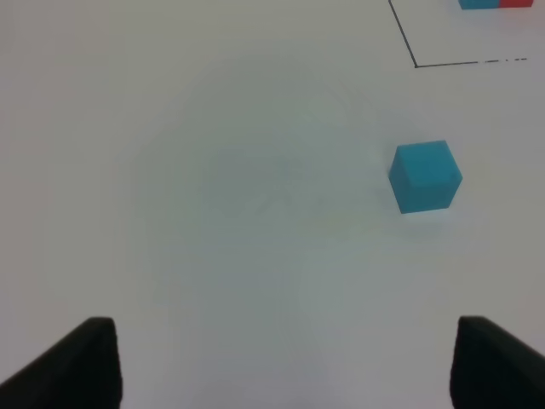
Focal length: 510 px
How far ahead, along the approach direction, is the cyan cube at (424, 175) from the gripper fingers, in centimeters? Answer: 26.6 cm
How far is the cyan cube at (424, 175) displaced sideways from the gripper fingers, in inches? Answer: right by 4.3 in
